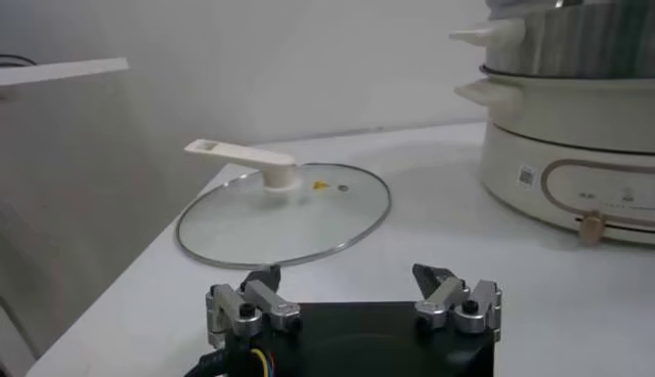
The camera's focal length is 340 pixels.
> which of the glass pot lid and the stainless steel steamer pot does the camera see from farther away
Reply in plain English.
Between the glass pot lid and the stainless steel steamer pot, the one lying at greater depth is the glass pot lid.
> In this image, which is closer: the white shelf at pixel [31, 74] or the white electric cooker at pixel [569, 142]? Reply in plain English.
Of the white shelf at pixel [31, 74] and the white electric cooker at pixel [569, 142], the camera is closer to the white electric cooker.
